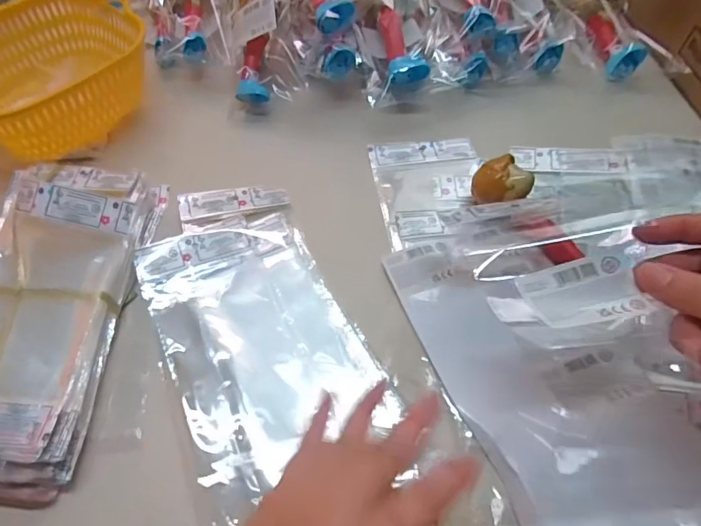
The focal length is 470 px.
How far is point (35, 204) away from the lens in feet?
1.12

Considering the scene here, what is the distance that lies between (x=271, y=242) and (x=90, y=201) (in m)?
0.15

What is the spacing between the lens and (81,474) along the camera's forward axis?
0.30 m

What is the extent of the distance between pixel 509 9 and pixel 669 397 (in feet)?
1.28

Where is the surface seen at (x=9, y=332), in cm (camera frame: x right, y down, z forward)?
(-24.4, 5.0, 30.5)

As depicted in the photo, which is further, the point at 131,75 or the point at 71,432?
the point at 131,75

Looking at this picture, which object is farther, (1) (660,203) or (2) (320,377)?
(1) (660,203)

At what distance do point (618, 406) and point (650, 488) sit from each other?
4.7 centimetres

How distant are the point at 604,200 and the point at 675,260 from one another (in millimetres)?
144

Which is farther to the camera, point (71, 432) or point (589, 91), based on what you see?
point (589, 91)

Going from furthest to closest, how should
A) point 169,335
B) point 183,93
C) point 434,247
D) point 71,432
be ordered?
point 183,93, point 434,247, point 169,335, point 71,432

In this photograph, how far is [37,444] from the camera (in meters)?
0.26

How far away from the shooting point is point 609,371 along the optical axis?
347 mm

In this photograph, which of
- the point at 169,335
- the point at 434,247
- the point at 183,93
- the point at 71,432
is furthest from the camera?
the point at 183,93

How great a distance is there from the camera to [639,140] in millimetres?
456

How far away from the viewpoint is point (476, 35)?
48.6cm

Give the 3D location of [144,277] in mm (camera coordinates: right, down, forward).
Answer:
(-168, 12, 360)

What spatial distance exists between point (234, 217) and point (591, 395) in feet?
0.96

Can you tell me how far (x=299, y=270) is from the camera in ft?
1.26

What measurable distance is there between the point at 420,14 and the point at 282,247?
29.2cm

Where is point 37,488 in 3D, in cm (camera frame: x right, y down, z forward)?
(-19.5, 14.0, 27.0)

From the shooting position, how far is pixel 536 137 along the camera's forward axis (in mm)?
539

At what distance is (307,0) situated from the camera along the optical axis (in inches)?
18.61
